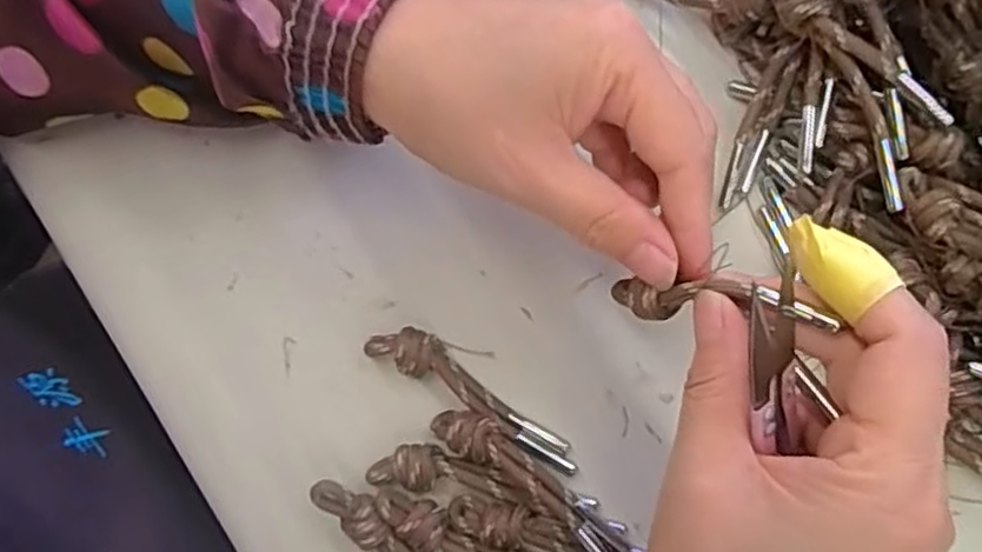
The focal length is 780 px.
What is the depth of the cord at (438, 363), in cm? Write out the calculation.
Edges: (368, 340), (578, 469)
Real span: about 8.9 cm
Apparent span = sqrt((578 - 368)^2 + (469 - 340)^2) = 246 px
Distance from the camera = focal length * real span / apparent span = 780 * 8.9 / 246 = 28.2 cm
